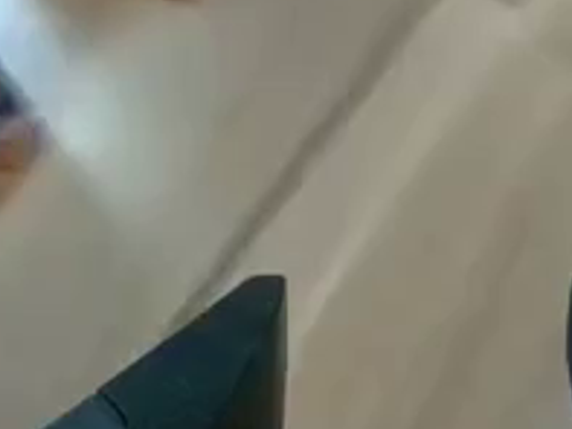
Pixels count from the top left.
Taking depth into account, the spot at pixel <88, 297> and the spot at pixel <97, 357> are 2.0 centimeters apart.
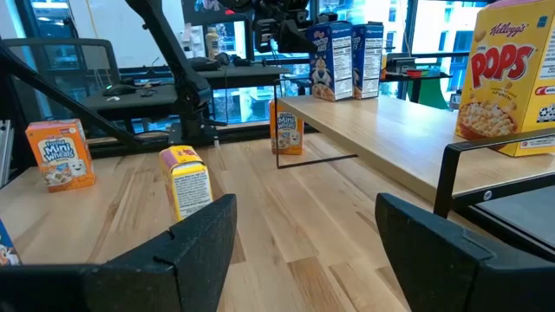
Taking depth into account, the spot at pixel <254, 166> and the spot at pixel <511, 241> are 44.0 centimeters apart.
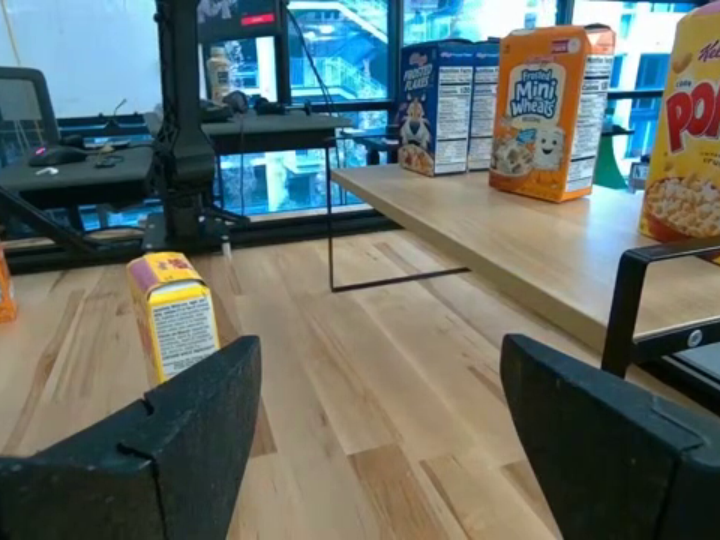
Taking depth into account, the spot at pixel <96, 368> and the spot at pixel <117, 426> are 43.2 centimeters apart.
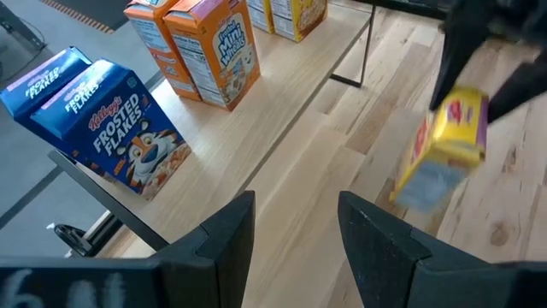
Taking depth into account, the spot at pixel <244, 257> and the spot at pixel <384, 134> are 42.8 centimeters apart.
